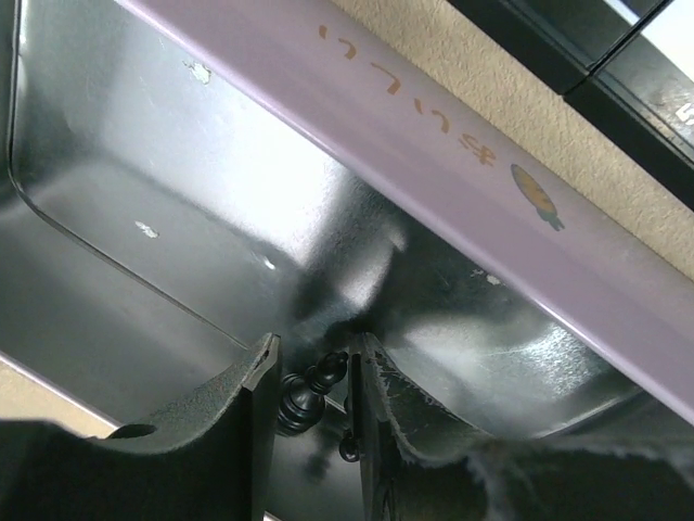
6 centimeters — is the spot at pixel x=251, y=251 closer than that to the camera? no
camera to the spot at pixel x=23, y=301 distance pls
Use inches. 5 inches
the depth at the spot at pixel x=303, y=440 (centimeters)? 16 centimeters
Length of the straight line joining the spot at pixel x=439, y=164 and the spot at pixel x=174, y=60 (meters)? 0.08 meters
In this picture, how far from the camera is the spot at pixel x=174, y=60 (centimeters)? 11 centimeters
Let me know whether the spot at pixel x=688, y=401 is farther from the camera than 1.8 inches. yes
